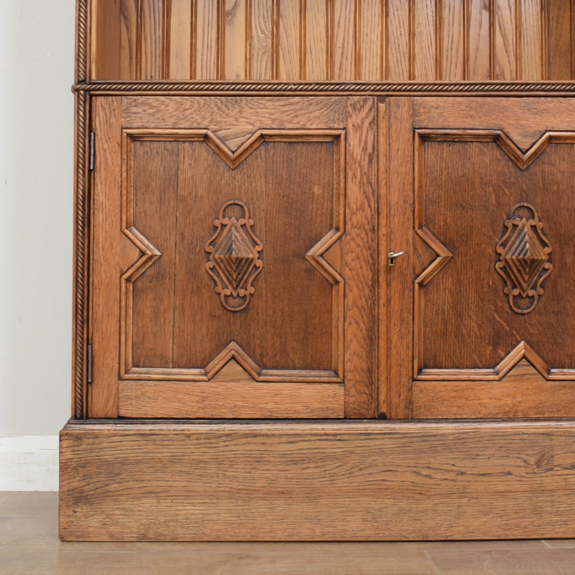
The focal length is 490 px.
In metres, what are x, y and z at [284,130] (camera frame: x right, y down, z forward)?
(-0.01, -0.36, 1.11)

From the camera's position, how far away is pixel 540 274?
112 centimetres

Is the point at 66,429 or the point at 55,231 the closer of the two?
the point at 66,429

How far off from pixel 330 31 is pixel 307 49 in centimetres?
8

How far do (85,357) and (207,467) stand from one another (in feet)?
1.20

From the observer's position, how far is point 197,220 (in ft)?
3.65

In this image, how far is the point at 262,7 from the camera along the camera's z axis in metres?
1.37

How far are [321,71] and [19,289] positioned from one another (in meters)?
1.08

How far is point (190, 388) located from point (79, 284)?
34 cm

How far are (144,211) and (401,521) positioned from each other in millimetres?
898

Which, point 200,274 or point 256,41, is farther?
point 256,41

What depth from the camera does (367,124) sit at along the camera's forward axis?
110 centimetres

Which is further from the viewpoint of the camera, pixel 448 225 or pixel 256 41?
pixel 256 41

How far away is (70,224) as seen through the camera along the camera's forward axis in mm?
1436

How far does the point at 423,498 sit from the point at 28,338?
46.0 inches

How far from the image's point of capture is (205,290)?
111 centimetres

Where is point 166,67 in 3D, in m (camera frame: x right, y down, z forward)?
(-0.34, -0.62, 1.36)

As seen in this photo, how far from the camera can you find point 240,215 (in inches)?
43.9

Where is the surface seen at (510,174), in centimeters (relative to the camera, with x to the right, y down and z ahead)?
(51, -26, 112)

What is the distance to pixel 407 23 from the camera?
1369 millimetres

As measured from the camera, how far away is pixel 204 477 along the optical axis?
3.47 ft
